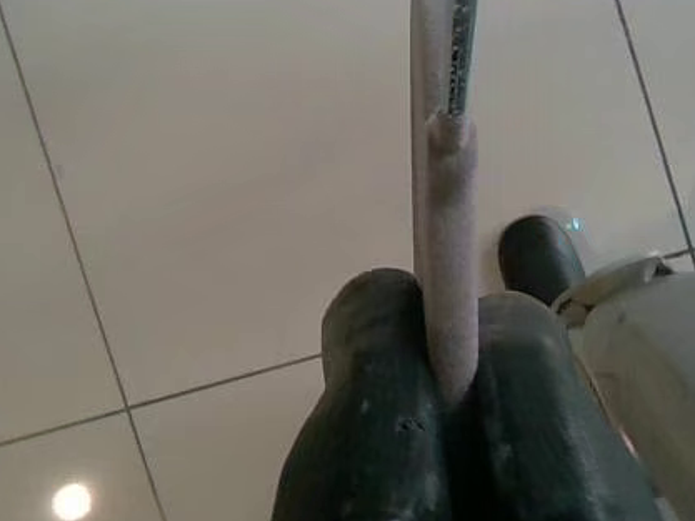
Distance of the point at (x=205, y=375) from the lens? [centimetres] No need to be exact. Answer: 70 cm.
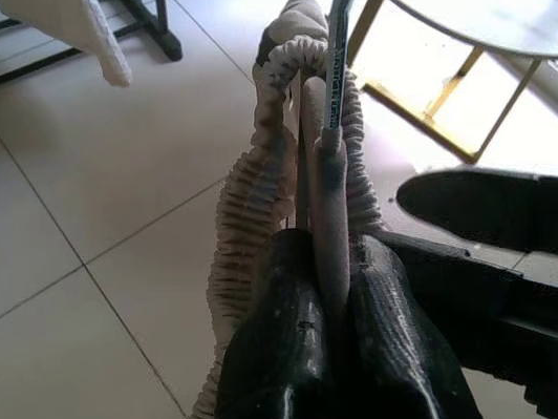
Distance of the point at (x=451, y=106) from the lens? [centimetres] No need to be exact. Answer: 122 cm.
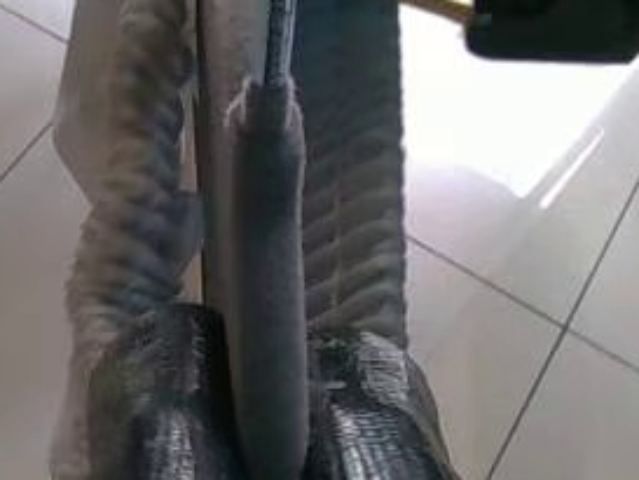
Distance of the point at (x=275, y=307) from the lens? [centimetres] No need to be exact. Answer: 7 cm.
